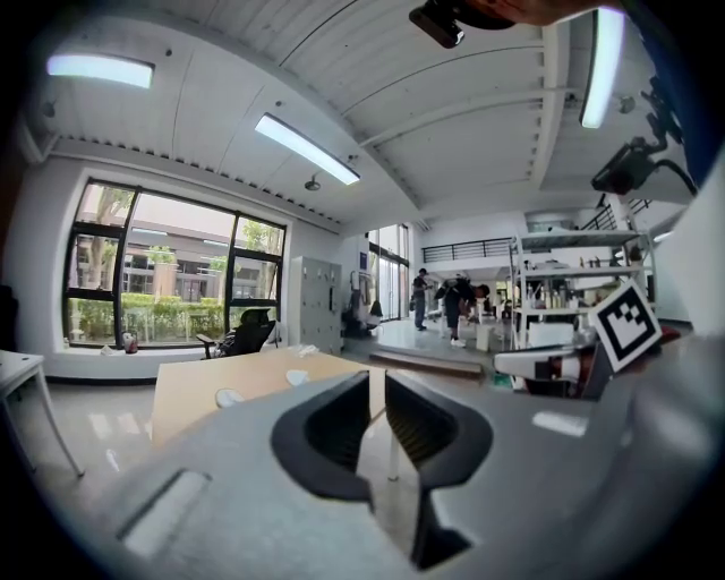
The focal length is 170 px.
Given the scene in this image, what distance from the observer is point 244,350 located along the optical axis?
4.067 feet

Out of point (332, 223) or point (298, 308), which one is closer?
point (298, 308)

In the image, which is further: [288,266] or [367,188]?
[288,266]

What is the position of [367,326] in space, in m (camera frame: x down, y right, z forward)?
(0.943, -0.048, 3.769)

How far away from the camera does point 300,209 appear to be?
2688mm

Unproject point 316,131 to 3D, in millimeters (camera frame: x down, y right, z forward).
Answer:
(-1490, -515, 1267)

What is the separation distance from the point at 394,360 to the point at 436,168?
2.708 meters

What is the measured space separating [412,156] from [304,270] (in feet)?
6.853

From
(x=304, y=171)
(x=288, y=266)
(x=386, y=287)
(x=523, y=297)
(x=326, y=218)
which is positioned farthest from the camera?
(x=386, y=287)

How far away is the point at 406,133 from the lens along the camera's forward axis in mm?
1310

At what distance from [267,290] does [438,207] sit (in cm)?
307.8

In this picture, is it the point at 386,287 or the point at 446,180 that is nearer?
the point at 446,180

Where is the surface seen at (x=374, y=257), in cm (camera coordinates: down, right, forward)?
(-76.3, 12.9, 460.9)

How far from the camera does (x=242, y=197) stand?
1.930 meters

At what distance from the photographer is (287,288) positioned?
2592 millimetres

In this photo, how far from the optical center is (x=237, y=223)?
212.3 centimetres

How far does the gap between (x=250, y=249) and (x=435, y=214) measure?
2.973m

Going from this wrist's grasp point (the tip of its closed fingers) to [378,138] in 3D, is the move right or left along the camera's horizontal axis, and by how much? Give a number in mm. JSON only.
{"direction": "right", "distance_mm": 84}

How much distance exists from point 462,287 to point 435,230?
2637 millimetres

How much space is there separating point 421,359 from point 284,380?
6.971 ft

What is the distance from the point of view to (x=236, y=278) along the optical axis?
2156 millimetres

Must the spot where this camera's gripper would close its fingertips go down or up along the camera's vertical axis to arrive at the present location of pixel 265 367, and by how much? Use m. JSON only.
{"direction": "down", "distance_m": 0.389}

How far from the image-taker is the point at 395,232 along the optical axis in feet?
15.645

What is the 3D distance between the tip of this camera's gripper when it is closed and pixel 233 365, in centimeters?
104.4

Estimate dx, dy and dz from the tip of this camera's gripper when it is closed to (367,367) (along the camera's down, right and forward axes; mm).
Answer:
(406, -20, 778)

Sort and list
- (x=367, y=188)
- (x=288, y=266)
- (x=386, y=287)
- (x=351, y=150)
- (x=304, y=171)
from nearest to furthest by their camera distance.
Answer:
1. (x=351, y=150)
2. (x=304, y=171)
3. (x=367, y=188)
4. (x=288, y=266)
5. (x=386, y=287)

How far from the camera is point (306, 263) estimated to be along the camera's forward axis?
2.466 m
